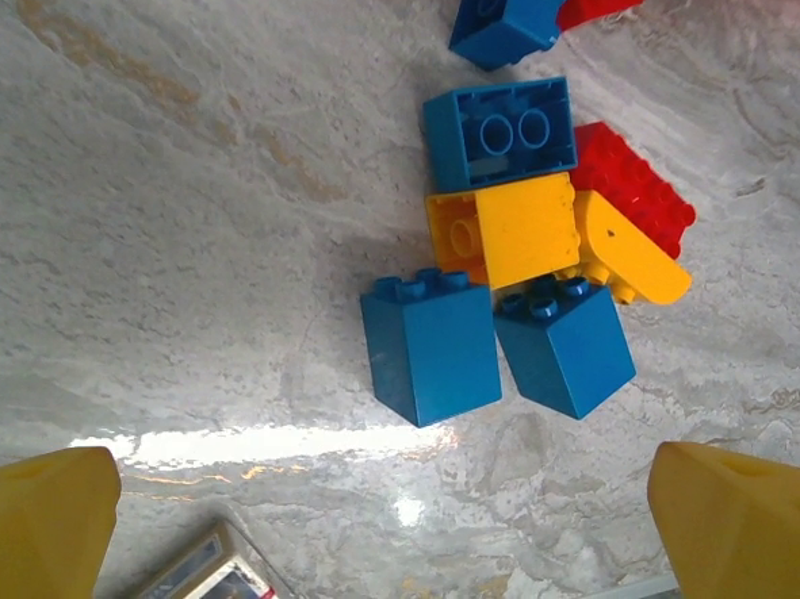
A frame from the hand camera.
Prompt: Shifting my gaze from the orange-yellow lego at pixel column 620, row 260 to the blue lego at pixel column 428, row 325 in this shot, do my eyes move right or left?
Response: Left

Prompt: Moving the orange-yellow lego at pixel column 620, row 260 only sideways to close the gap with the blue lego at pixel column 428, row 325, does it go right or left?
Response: Left

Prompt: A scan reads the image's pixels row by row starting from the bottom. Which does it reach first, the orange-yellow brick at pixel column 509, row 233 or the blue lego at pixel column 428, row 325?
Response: The blue lego

